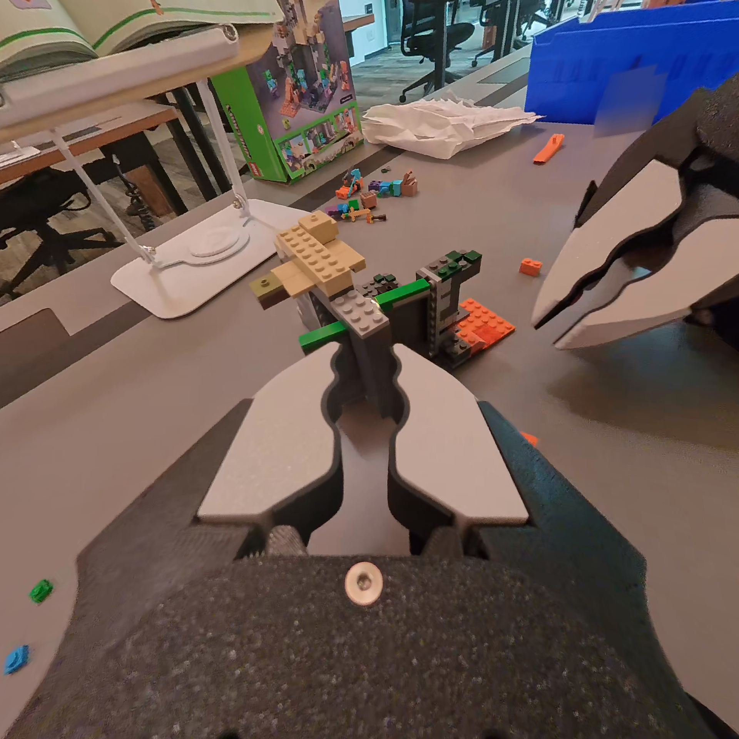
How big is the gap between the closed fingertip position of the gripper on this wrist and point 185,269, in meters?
0.327

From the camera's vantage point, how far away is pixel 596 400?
0.655ft

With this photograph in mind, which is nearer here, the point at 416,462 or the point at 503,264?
the point at 416,462

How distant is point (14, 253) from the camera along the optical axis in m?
2.206

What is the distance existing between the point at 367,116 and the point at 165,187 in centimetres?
151.5

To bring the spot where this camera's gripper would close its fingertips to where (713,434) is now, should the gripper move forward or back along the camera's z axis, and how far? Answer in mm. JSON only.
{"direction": "forward", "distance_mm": 33}

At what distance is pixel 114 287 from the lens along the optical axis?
1.210 ft

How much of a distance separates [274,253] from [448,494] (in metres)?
0.362

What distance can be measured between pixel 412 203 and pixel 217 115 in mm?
235

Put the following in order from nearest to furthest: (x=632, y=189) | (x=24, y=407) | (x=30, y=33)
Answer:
(x=632, y=189) → (x=30, y=33) → (x=24, y=407)

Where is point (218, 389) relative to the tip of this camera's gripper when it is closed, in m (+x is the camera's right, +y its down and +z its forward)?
(-0.120, 0.025, 0.106)

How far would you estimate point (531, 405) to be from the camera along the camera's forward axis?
0.669 feet

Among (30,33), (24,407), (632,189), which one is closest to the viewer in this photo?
(632,189)

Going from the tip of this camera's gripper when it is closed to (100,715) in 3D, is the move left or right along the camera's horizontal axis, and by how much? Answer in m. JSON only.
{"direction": "left", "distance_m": 0.030}

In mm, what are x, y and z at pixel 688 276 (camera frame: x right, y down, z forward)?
(147, -43, 143)

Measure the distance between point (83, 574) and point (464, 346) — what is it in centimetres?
24.4

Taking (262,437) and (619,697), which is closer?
(619,697)

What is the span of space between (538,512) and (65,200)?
1.866m

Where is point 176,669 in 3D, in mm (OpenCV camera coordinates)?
(-25, 39, 40)

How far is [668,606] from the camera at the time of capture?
5.37 inches

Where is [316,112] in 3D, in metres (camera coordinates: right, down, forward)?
(-0.081, -0.392, 0.473)

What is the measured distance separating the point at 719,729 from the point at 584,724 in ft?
0.481

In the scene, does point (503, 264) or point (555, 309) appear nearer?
point (555, 309)

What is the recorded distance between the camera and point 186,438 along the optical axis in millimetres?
225

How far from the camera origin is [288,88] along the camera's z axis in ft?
1.413

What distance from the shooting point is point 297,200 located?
44.8 cm

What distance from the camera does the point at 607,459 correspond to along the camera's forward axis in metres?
0.177
